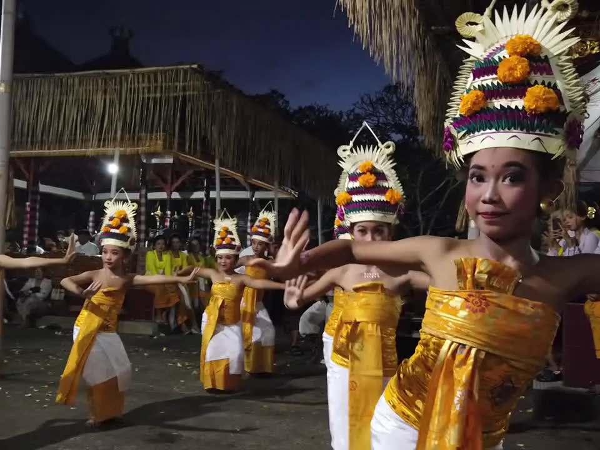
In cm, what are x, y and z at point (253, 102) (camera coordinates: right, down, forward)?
(-98, -255, 1291)

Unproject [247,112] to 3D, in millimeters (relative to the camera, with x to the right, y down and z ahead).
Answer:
(-1092, -2315, 12745)

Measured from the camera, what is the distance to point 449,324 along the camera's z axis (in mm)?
2208

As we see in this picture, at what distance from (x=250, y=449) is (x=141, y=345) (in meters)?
6.33

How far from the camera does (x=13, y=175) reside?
48.1 ft

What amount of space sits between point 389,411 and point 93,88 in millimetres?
10662

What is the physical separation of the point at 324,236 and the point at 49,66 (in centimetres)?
1130

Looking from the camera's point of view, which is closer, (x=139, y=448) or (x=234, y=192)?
(x=139, y=448)

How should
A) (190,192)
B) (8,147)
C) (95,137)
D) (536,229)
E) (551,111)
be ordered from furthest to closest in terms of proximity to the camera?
(190,192)
(95,137)
(8,147)
(536,229)
(551,111)

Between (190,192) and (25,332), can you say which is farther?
(190,192)

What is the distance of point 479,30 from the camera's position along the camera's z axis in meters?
2.46

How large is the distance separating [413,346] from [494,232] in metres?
6.99

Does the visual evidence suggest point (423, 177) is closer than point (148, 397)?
No

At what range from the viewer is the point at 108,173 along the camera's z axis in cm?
1772

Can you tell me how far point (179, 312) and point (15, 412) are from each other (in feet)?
23.5

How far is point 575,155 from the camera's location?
237 cm

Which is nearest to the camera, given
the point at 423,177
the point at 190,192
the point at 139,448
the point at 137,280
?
the point at 139,448

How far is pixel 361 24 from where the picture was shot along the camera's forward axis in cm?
639

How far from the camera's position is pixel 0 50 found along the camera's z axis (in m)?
7.78

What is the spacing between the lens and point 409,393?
2.38 meters

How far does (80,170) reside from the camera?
58.6ft

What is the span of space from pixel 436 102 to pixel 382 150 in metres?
2.79

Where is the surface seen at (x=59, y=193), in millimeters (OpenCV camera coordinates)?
(-7694, -1008, 19526)
